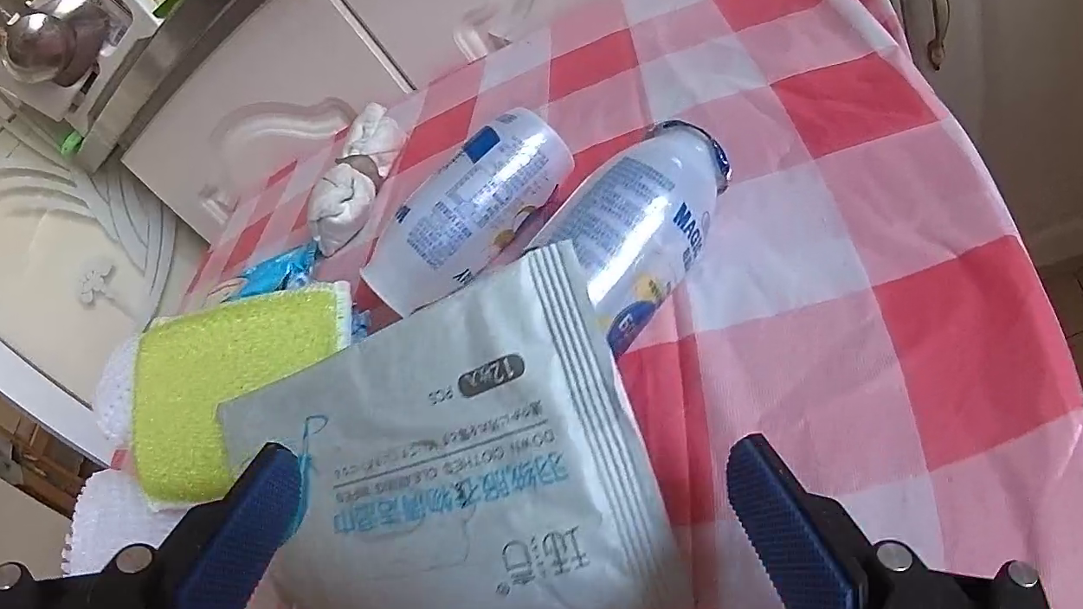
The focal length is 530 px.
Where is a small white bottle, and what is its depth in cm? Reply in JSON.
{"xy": [637, 221], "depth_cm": 14.0}
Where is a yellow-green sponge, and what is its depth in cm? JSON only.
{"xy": [199, 361], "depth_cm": 19.3}
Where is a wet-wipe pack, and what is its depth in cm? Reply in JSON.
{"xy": [478, 478], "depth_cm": 12.4}
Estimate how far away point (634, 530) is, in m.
0.111
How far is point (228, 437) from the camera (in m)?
0.160
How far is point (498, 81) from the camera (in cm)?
33.6
